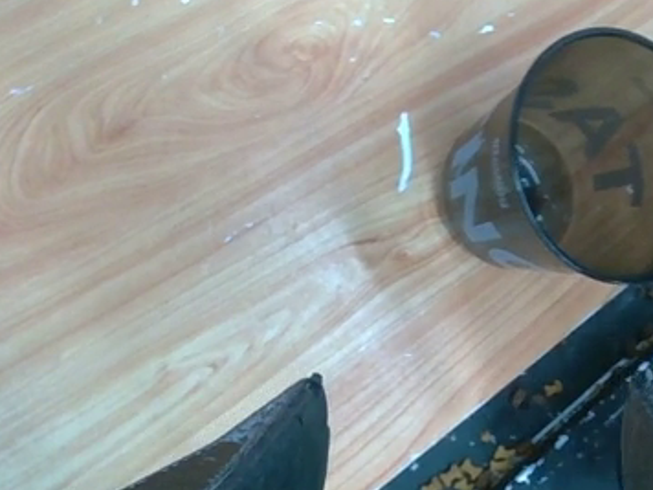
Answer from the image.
(1) What's the distance from my viewpoint to point (321,100)?
1: 71 centimetres
2: 33 centimetres
Solution: 2: 33 centimetres
(2) please estimate depth for point (255,489)
1: 19 centimetres
2: 35 centimetres
3: 10 centimetres
Solution: 3: 10 centimetres
(3) depth of point (609,8)
1: 38 centimetres
2: 60 centimetres
Solution: 1: 38 centimetres
(4) Does the camera see point (169,127) at a greater distance than point (628,43)?
1: No
2: Yes
Solution: 2: Yes
(5) How far would I have to move to get from point (255,489) to point (628,43) in a straight line?
1: 23 centimetres
2: 44 centimetres
Solution: 1: 23 centimetres
(6) What is the direct line distance between point (169,127) and point (580,410)?
1: 37 centimetres
2: 61 centimetres
3: 22 centimetres
Solution: 3: 22 centimetres
(7) Tell me if point (395,307) is beyond 70 centimetres from the camera.
1: Yes
2: No
Solution: 2: No
